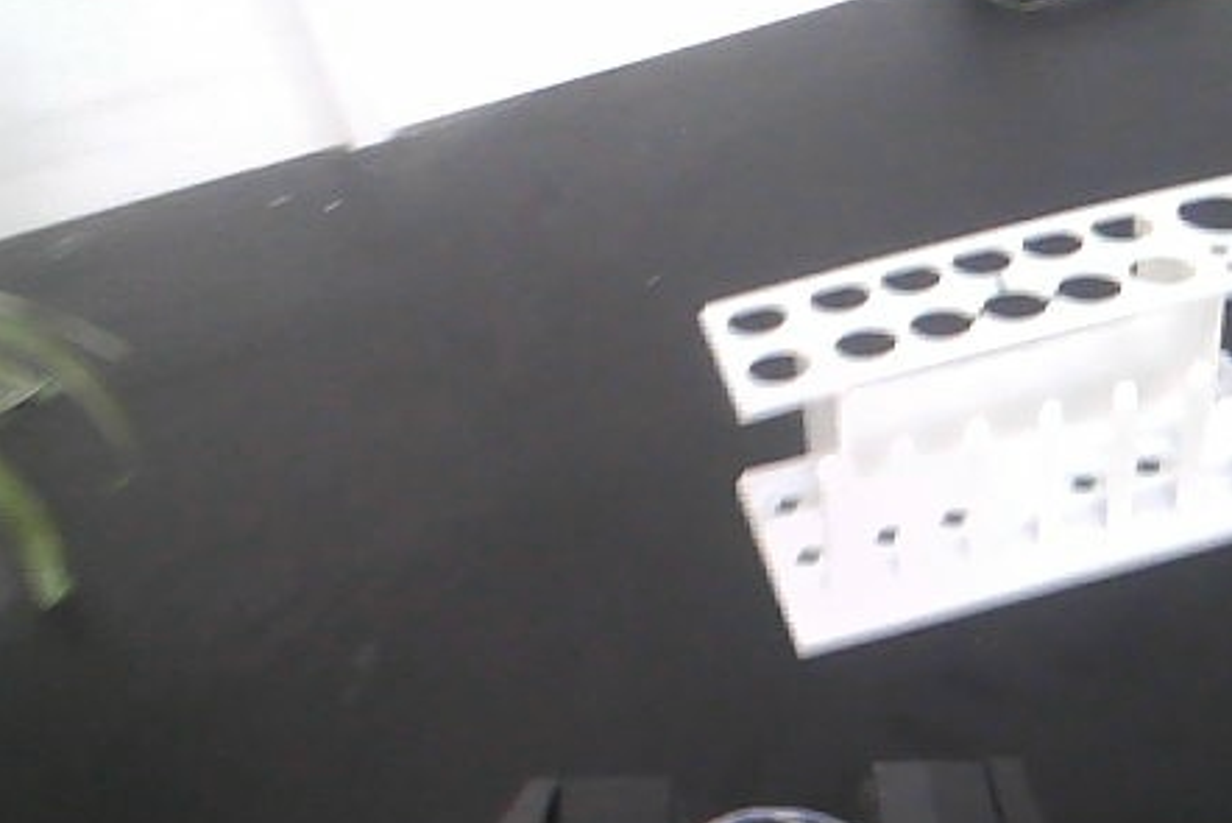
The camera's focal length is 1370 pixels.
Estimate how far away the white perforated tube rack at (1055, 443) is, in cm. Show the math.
True size ≈ 13.8 cm
Endpoints: (1000, 231), (1091, 579)
Size in pixels = √((1091 - 1000)² + (579 - 231)²) = 360 px
Depth = focal length × true size / size in pixels = 1370 × 13.8 / 360 = 52.5 cm
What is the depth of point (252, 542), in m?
0.601
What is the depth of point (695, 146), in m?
0.840
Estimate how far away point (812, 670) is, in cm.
50.3
